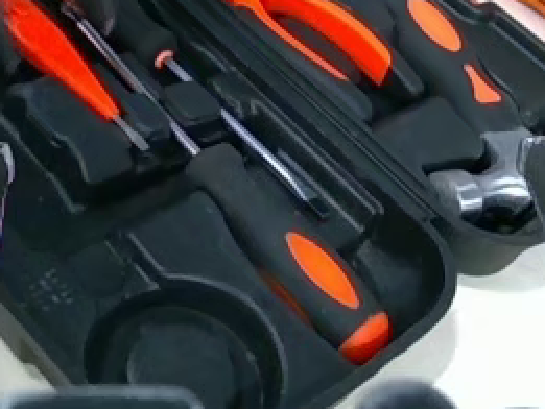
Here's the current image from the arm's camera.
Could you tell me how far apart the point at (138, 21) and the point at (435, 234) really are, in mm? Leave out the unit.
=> 141
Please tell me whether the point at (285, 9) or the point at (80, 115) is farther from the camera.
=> point at (285, 9)
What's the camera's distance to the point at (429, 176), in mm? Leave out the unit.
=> 319
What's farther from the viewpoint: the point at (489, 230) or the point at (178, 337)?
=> point at (489, 230)
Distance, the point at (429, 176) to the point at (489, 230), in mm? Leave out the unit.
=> 32
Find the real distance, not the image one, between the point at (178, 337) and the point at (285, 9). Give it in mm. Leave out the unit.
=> 172
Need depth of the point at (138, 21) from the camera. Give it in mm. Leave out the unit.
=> 324
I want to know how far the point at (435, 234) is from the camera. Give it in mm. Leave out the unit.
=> 292
